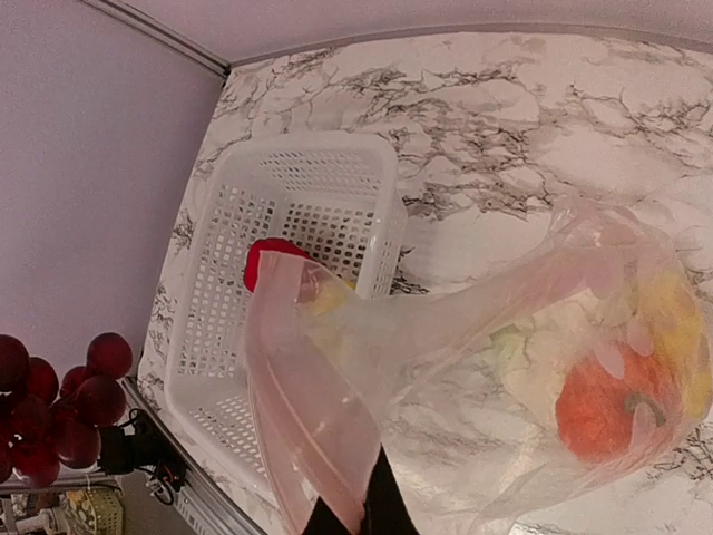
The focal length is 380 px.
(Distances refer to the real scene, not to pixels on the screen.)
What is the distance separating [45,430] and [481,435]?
321 millimetres

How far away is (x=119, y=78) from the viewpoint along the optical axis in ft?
1.978

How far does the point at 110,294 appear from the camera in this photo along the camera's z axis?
0.699m

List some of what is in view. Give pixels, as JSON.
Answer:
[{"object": "zipper strip", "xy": [306, 428]}]

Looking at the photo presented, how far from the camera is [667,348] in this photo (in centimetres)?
21.4

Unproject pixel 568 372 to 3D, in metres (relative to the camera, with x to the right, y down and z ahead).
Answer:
(0.173, 0.085, 0.259)

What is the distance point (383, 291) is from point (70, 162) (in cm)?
63.0

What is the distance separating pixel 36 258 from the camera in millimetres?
562

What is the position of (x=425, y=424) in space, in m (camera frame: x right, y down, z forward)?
(0.073, 0.150, 0.335)

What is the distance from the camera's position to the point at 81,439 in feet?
0.335

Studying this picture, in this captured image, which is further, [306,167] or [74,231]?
[74,231]

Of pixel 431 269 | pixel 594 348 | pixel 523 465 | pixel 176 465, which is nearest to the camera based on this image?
pixel 594 348

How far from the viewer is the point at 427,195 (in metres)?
0.392

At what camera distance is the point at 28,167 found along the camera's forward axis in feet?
1.686

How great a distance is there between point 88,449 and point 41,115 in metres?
0.701

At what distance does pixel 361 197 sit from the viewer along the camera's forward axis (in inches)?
16.80

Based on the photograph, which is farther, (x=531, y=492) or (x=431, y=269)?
(x=431, y=269)

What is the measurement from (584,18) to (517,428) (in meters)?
0.427
